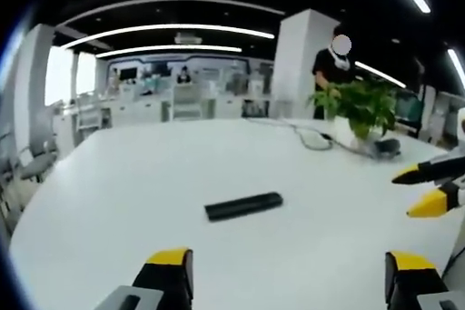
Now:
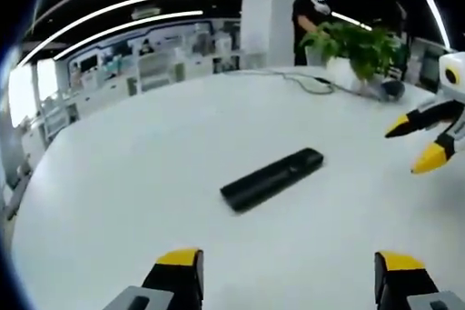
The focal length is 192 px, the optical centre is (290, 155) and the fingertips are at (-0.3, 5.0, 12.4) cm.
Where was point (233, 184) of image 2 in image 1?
[215, 204]
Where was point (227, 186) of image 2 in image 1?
[211, 205]
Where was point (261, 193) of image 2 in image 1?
[233, 213]
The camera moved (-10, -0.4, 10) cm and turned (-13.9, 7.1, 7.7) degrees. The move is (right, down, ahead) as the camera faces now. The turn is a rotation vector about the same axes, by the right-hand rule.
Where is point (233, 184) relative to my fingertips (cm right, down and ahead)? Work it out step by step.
Match in image 1: (215, 204)
Lens distortion: too large to triangulate
Depth ≈ 21.6 cm
Right of the camera ≈ -6.7 cm
Down from the camera ≈ 3.3 cm
Offset = (right, down, depth) - fingertips = (-6.7, 3.3, 21.6) - (-0.3, 5.0, 12.4) = (-6.4, -1.7, 9.2) cm
Between the fingers? no
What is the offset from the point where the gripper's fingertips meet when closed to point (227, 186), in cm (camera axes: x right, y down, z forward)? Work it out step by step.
Match in image 1: (211, 205)
Lens distortion: too large to triangulate
Depth ≈ 21.2 cm
Right of the camera ≈ -7.3 cm
Down from the camera ≈ 3.6 cm
Offset = (right, down, depth) - fingertips = (-7.3, 3.6, 21.2) - (-0.3, 5.0, 12.4) = (-7.0, -1.4, 8.8) cm
Between the fingers? no
